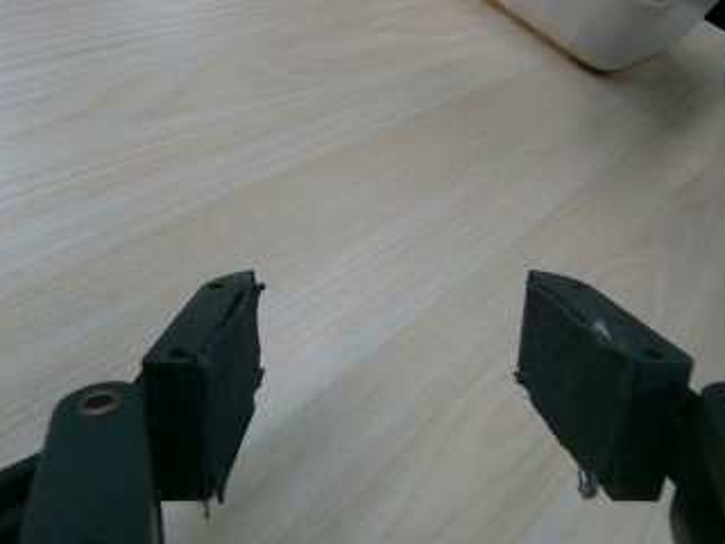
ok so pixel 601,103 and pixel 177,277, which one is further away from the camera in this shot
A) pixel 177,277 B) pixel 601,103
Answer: B
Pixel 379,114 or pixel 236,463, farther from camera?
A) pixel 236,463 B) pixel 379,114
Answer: B
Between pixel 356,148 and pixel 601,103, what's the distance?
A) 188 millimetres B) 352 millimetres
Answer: A
